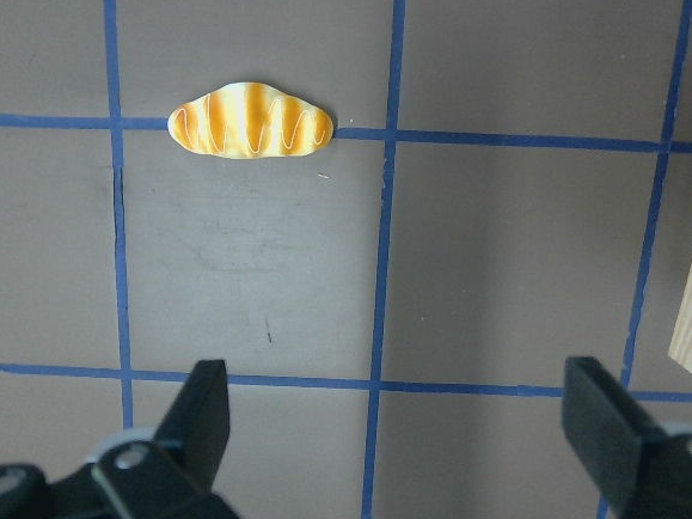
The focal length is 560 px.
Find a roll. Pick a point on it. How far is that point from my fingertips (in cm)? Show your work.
Where the fingertips would meet: at (395, 368), depth ≈ 15.9 cm
Roll: at (249, 121), depth ≈ 46.1 cm
Ahead = object depth - fingertip depth = 46.1 - 15.9 = 30.2 cm
Right of the fingertips ≈ -9.9 cm
Down from the fingertips ≈ -13.0 cm
Straight-line distance = √(ahead² + right² + down²) = √(30.2² + (-9.9)² + (-13.0)²) = 34.3 cm
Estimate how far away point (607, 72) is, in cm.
47.2
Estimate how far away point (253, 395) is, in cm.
54.2
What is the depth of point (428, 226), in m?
0.503
